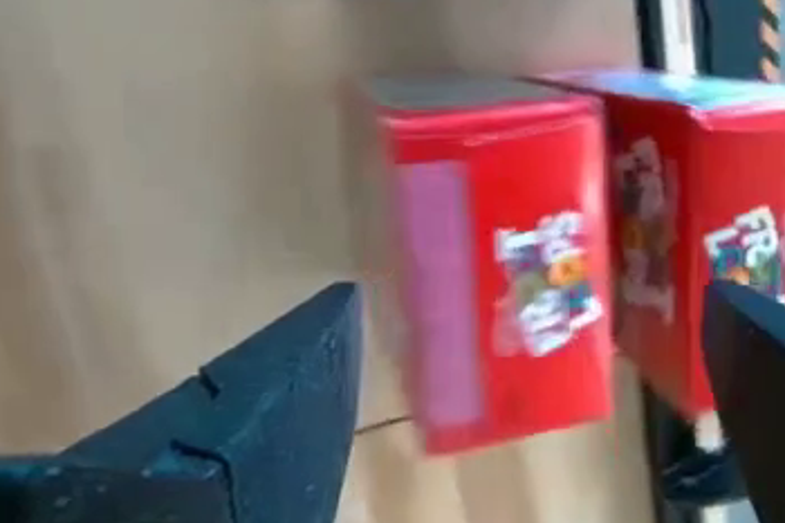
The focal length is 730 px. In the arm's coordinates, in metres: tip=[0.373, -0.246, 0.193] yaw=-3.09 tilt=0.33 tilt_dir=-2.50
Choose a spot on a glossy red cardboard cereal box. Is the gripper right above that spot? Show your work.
Glossy red cardboard cereal box: at (494, 142)
Going straight down, the gripper lands at: (483, 253)
Error right in the picture ≈ 0.002 m
Error up in the picture ≈ 0.022 m
Picture right, in the arm's axes = (cos(yaw), sin(yaw)) = (cos(-3.09), sin(-3.09)) = (-0.999, -0.052)
Picture up, in the arm's axes = (-sin(yaw), cos(yaw)) = (0.052, -0.999)
Move = error right × picture right + error up × picture up = 0.002 × (-0.999, -0.052) + 0.022 × (0.052, -0.999) = (-0.001, -0.022) m
Target = tip + move = (0.373, -0.246) + (-0.001, -0.022) = (0.372, -0.268) m
Length of the move = √((-0.001)² + (-0.022)²) = 0.022 m
Lined up (within 0.02 m)? 0.022 ≥ 0.02, so no
